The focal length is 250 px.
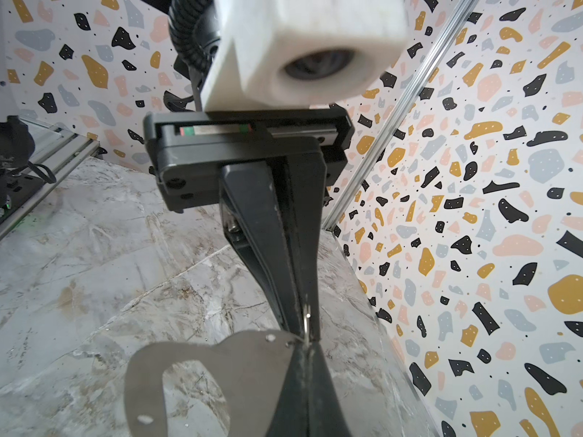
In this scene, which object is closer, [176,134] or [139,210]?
[176,134]

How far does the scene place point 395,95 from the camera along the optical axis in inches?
29.23

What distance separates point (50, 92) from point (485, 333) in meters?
1.038

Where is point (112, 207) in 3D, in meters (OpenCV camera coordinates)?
(-0.350, -0.021, 0.506)

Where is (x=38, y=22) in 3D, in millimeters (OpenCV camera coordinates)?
(-507, -371, 524)

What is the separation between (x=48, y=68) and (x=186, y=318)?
60.1 centimetres

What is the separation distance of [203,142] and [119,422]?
1.078 ft

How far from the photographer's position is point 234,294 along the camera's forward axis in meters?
0.480

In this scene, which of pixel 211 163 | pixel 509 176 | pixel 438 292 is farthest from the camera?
pixel 438 292

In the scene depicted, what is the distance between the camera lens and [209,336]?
1.304ft

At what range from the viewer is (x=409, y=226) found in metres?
0.649

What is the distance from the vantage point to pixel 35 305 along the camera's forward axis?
1.074ft

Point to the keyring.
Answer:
(258, 367)

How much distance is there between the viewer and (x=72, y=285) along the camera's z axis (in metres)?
0.364

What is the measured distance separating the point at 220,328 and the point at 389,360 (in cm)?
38.1

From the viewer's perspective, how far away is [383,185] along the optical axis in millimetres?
767

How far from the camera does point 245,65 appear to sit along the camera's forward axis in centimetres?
5.6

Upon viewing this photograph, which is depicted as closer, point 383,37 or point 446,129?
point 383,37
